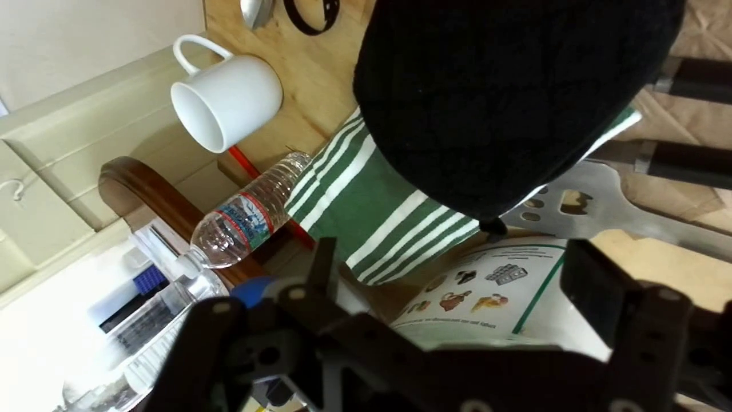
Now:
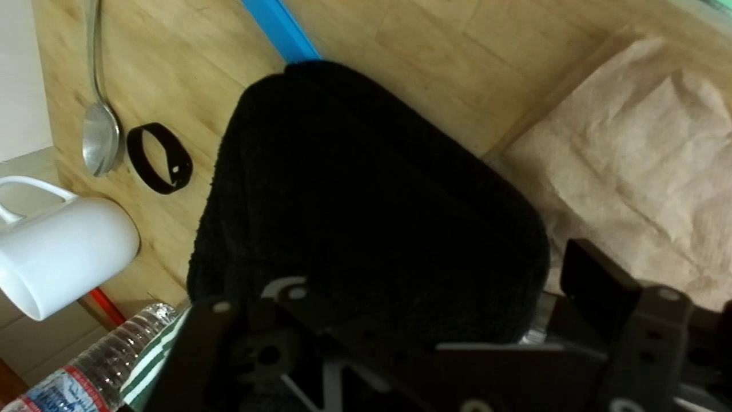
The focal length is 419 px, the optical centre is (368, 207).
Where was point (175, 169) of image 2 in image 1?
[327, 6]
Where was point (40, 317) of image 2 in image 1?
[222, 147]
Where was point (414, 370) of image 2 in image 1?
on the gripper
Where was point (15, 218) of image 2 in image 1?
[194, 70]
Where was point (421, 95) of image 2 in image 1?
out of view
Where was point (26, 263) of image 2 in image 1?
[212, 100]
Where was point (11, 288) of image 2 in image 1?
[195, 126]
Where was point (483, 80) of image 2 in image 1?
out of view
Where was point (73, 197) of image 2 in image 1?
[230, 55]
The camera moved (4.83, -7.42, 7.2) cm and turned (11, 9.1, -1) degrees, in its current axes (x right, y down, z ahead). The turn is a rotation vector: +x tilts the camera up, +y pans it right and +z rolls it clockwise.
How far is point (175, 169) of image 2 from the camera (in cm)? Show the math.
Match in image 1: (327, 6)
Lens distortion: small
Without the rotation = (327, 6) rotated by (-11, -9.1, 1) degrees = (266, 93)
Shift in x = 266 - 175 = 91 px
Pixels from centre = 266 - 368 = -102 px
Depth = (focal length × move right - pixels from centre × move ahead) / shift = (419 × 4.83 - (-102) × 7.2) / 91 = (2023.77 - (-734.4)) / 91 = 2758.17 / 91 = 30.3 cm
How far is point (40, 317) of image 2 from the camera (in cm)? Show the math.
Match in image 1: (222, 147)
Lens distortion: small
Without the rotation = (222, 147) rotated by (-11, -9.1, 1) degrees = (145, 223)
Shift in x = 145 - 40 = 105 px
Pixels from centre = 145 - 368 = -223 px
Depth = (focal length × move right - pixels from centre × move ahead) / shift = (419 × 4.83 - (-223) × 7.2) / 105 = (2023.77 - (-1605.6)) / 105 = 3629.37 / 105 = 34.6 cm
